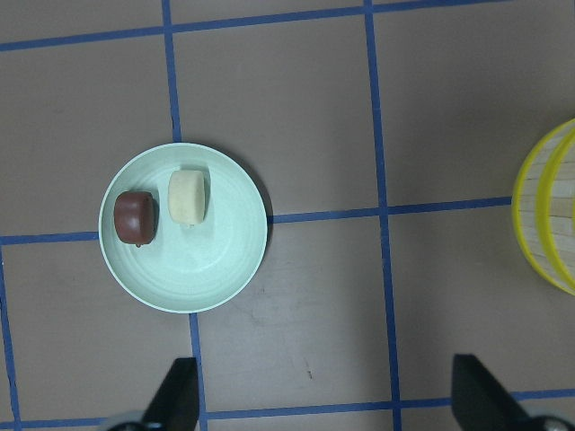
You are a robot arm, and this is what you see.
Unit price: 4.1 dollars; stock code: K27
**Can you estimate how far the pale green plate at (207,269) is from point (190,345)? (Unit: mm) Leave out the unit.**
98

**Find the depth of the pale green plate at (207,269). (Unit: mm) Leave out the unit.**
512

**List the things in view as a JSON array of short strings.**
["pale green round plate", "dark brown bun-like item", "cream-white bun-like item", "yellow round object at the right edge", "grey surface with blue grid lines", "dark gripper fingers"]

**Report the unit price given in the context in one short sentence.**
The unit price is 4.1 dollars.

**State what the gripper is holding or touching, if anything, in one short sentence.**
The gripper does not appear to be holding or touching anything.

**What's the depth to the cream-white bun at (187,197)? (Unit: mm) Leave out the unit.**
468

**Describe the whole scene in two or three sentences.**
A pale green round plate holding a dark brown item and a cream-white item sits on a grey surface marked with blue grid lines. Part of a round yellow object shows at the right edge. Two dark gripper fingers are visible at the bottom of the view.

